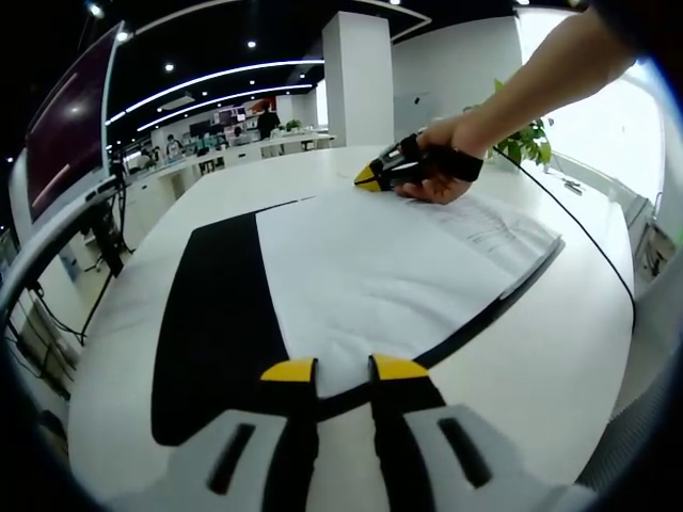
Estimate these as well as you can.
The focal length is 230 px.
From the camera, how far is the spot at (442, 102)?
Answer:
231.5 cm.
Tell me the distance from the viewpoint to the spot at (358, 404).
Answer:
10.1 cm.
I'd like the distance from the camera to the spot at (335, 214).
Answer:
29.0 cm.
